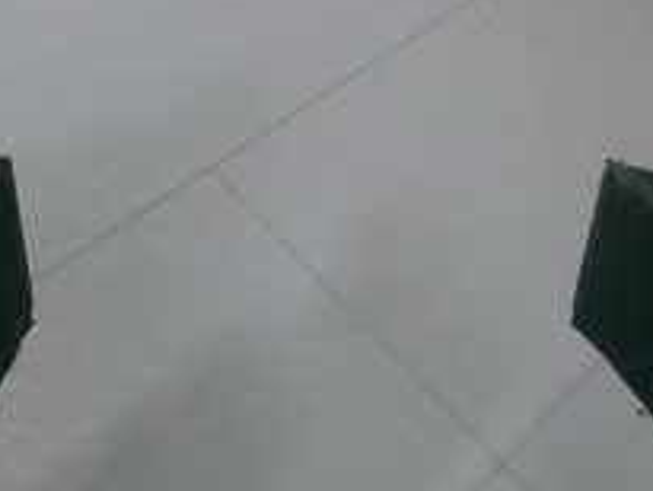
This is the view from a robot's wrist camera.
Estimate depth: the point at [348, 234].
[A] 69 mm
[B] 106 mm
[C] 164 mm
[C] 164 mm
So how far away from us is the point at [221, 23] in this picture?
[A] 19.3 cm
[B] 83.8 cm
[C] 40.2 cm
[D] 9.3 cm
[A] 19.3 cm
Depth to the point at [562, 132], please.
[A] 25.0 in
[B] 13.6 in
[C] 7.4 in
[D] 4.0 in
[C] 7.4 in
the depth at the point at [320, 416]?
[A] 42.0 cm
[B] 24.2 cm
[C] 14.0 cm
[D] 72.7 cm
[C] 14.0 cm
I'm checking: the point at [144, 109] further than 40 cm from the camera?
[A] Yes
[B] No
[B] No
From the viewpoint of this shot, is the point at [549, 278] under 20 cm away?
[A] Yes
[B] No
[A] Yes
